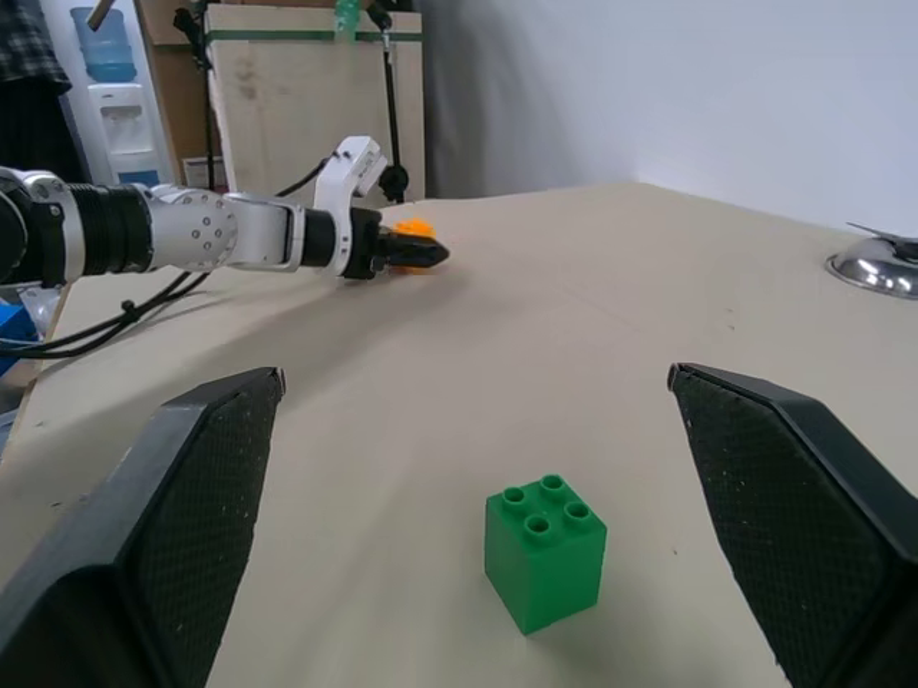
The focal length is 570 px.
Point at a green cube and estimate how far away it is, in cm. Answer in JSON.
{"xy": [547, 552], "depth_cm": 17.5}
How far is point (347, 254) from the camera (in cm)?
45.9
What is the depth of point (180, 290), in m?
0.485
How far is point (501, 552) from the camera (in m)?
0.194
